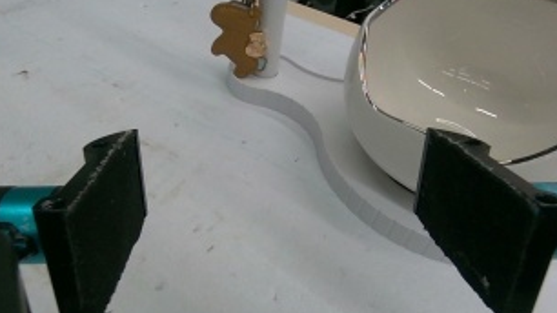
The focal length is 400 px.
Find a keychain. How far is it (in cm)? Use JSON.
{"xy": [237, 15], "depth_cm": 26.9}
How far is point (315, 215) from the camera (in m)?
0.226
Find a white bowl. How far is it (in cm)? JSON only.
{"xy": [494, 51], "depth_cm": 23.8}
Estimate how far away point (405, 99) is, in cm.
25.5
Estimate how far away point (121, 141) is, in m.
0.099
